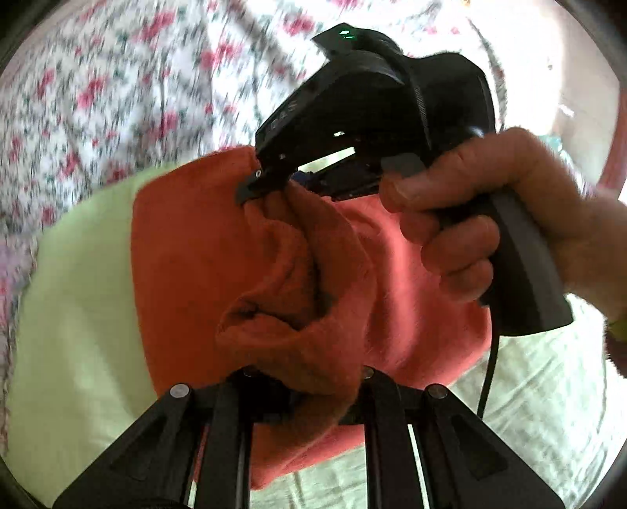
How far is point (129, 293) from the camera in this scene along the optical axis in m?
0.21

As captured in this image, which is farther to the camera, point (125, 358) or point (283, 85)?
point (283, 85)

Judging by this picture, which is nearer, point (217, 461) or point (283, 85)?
point (217, 461)

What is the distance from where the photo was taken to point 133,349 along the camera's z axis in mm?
176

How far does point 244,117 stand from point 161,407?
350 mm

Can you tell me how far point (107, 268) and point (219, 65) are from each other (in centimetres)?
29.6

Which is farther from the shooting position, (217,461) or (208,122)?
(208,122)

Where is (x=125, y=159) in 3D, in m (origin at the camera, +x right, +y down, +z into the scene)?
(-0.277, -0.156, 0.261)

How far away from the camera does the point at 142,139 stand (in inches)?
9.95

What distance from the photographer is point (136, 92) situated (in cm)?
19.5

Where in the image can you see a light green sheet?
(78, 313)

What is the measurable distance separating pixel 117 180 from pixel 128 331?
0.25 metres

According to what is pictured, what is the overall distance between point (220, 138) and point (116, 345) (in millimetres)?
300

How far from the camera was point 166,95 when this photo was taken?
219 millimetres

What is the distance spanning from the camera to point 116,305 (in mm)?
197

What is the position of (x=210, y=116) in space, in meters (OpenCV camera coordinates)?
(-0.137, -0.203, 0.271)

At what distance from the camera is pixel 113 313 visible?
0.19 metres

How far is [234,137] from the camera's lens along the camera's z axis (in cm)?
31.0

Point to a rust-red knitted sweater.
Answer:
[188, 255]
